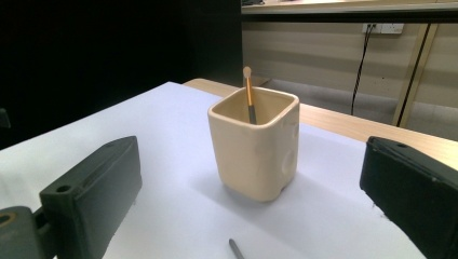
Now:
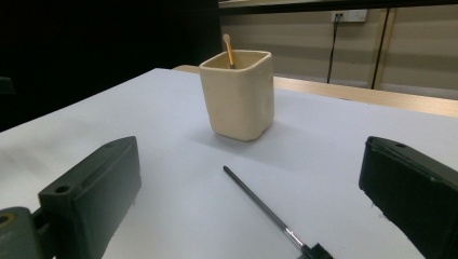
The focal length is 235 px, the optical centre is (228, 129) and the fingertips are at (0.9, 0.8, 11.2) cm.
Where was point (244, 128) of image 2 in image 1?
[258, 188]
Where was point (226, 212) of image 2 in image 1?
out of view
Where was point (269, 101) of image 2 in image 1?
[292, 157]
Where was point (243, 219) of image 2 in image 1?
out of view
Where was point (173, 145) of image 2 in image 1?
[173, 194]
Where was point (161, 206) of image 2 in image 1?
out of view
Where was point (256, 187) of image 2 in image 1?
out of view
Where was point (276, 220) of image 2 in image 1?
out of view
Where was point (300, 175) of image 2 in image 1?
out of view
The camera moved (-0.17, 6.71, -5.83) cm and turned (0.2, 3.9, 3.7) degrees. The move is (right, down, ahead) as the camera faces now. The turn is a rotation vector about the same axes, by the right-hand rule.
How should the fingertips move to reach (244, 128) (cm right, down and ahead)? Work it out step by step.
Same point in image 1: (258, 188)
Lens distortion: small
With the camera's turn undone = (258, 188) rotated by (-0.2, -3.9, -3.7) degrees = (246, 187)
Shift in y = 187 - 128 = 59 px
Pixels from centre = 187 - 129 = 58 px
Depth = (focal length × move down - pixels from centre × move ahead) / shift = (235 × 6.71 - 58 × (-5.83)) / 59 = (1576.85 - (-338.14)) / 59 = 1914.99 / 59 = 32.5 cm
Right of the camera = (x - centre x) × depth / focal length = (244 - 228) × 32.5 / 235 = 2.2 cm
Down from the camera = (y - centre y) × depth / focal length = (128 - 129) × 32.5 / 235 = -0.1 cm
From the fingertips = (right, down, depth) - fingertips = (2.2, -0.1, 32.5) - (0.9, 0.8, 11.2) = (1.3, -0.9, 21.3) cm
Is that point where the fingertips would close? no
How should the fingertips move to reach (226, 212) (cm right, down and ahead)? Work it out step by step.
Same point in image 1: out of view, so can't triangulate
Depth by eye ≈ 24.3 cm
Right of the camera = (x - centre x) × depth / focal length = (226 - 228) × 24.3 / 235 = -0.2 cm
Down from the camera = (y - centre y) × depth / focal length = (212 - 129) × 24.3 / 235 = 8.6 cm
From the fingertips = (right, down, depth) - fingertips = (-0.2, 8.6, 24.3) - (0.9, 0.8, 11.2) = (-1.1, 7.8, 13.1) cm
Is that point where the fingertips would close? no
